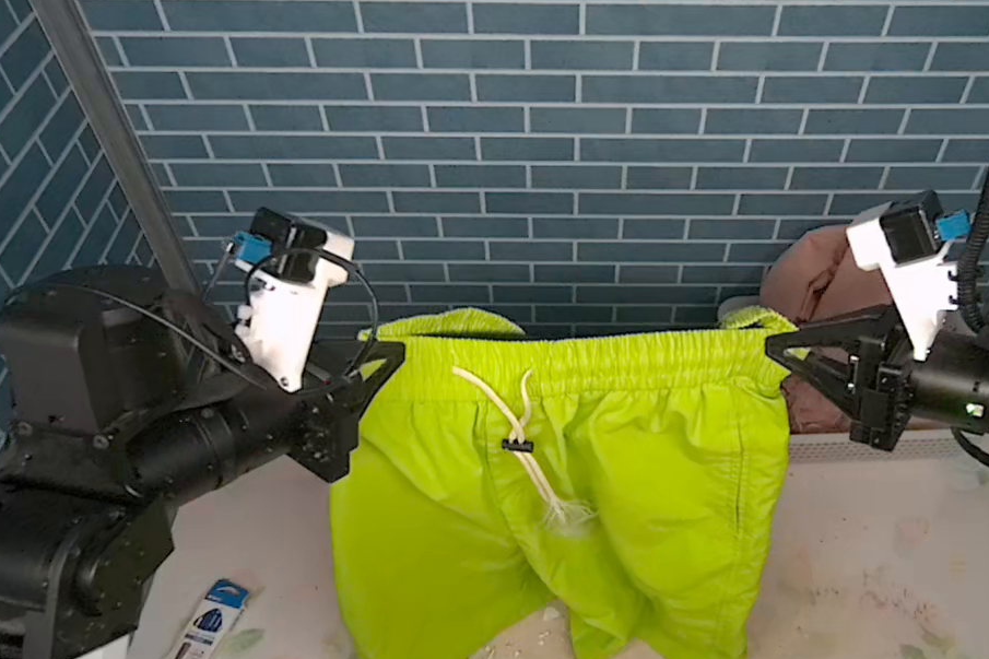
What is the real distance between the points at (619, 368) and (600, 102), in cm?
53.3
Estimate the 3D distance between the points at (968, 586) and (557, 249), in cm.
69.6
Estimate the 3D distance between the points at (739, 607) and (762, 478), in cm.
17.3
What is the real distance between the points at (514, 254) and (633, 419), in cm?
63.1
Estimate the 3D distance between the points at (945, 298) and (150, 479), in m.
0.451
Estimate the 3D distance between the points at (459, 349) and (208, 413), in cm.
17.6
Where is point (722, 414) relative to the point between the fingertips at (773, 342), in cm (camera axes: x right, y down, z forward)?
-2.9, 5.1, 3.5
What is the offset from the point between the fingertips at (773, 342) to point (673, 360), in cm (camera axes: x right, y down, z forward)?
-7.0, 1.2, 0.0
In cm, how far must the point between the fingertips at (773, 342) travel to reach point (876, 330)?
8.2
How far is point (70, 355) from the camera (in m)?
0.337
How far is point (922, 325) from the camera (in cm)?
49.1
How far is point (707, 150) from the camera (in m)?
1.034
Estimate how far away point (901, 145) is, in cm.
103.1
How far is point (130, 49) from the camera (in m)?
0.936
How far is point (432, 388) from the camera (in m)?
0.560
